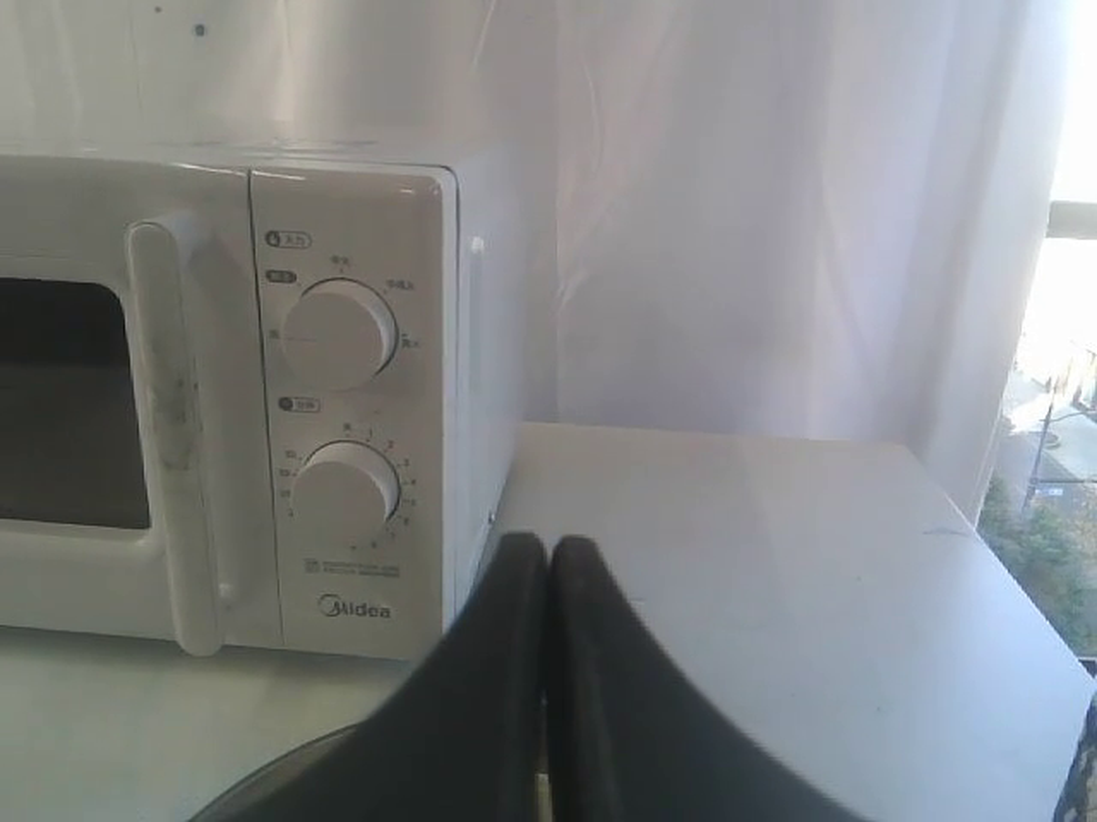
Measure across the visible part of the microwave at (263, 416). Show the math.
True size ≈ 22.3 cm
Edges: (263, 154), (263, 646)
Size in the image = 646 - 154 = 492 px
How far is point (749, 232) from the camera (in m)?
0.659
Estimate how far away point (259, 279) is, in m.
0.331
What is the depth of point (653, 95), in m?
0.633
